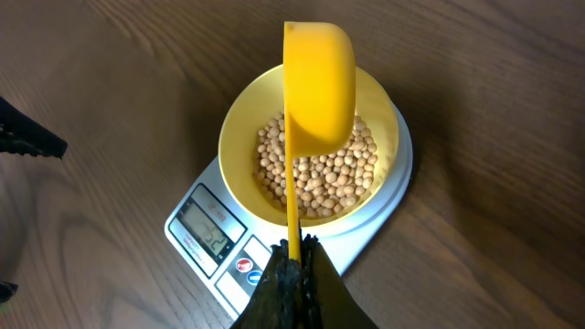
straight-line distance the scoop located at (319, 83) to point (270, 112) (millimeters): 123
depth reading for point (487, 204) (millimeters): 225
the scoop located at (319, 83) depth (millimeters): 117
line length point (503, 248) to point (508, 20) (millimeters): 203
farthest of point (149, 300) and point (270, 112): point (149, 300)
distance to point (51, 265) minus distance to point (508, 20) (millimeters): 54
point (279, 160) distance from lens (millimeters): 229
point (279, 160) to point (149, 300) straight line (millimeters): 186
